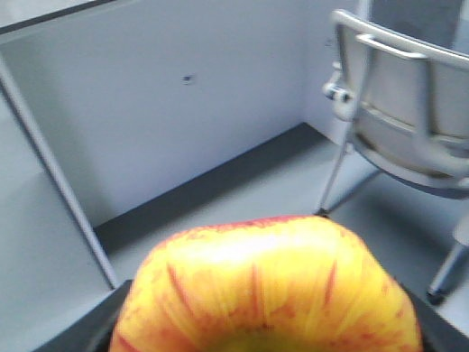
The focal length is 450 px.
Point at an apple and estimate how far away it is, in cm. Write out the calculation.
Location: (265, 325)
Edge pixels: (115, 324), (417, 324)
Size in the image = 417 - 115 = 302 px
Real size: about 6.1 cm
Distance = focal length * real size / size in the image = 450 * 6.1 / 302 = 9.1 cm
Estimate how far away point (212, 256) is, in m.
0.091
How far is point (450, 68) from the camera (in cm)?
93.2
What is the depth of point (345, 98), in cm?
128.8
